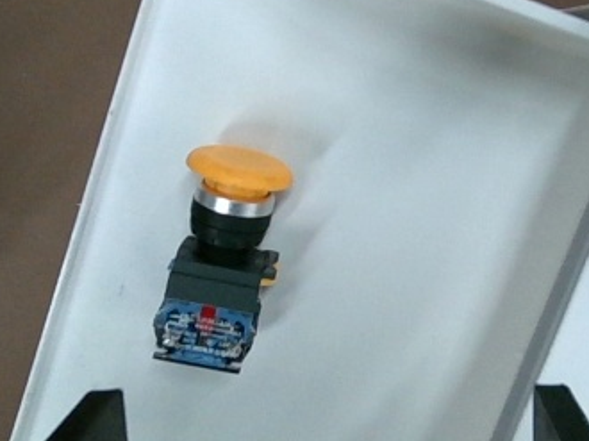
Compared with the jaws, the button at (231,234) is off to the left.
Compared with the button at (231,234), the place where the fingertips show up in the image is lower.
